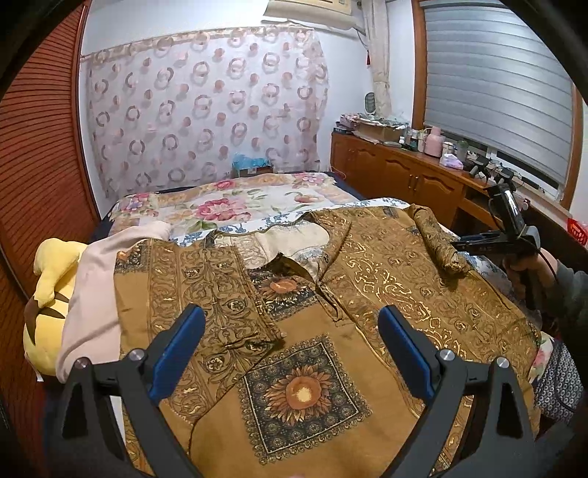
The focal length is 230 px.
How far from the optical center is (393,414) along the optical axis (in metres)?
0.140

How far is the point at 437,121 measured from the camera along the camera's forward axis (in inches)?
55.34

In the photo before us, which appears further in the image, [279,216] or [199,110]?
[199,110]

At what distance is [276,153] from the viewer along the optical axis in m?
2.031

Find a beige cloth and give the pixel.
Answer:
(92,287)

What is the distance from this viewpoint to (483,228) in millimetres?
1104

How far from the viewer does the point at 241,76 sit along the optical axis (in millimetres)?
1539

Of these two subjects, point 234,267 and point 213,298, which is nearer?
point 213,298

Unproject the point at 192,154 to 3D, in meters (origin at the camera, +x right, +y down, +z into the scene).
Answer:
(-0.876, -0.795, 1.755)

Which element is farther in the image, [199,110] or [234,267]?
[199,110]

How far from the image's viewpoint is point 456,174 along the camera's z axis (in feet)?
3.420

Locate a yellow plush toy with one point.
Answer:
[48,294]

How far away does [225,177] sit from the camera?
6.516 feet

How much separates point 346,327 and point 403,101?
218.7cm

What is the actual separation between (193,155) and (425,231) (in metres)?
1.947

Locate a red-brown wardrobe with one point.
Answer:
[40, 147]

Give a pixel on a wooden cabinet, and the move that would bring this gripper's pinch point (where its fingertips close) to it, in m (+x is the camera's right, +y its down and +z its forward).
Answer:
(404, 180), offset (0.808, -0.492, 1.304)

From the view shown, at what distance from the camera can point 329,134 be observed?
213.3 centimetres

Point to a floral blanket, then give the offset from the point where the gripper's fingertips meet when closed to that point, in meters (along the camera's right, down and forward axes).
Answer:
[235, 202], offset (-0.294, -0.254, 1.020)

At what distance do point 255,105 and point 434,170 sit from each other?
5.091 feet

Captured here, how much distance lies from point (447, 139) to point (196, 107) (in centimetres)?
208.0

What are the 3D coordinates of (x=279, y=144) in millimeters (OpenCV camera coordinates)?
(-117, -941, 1991)
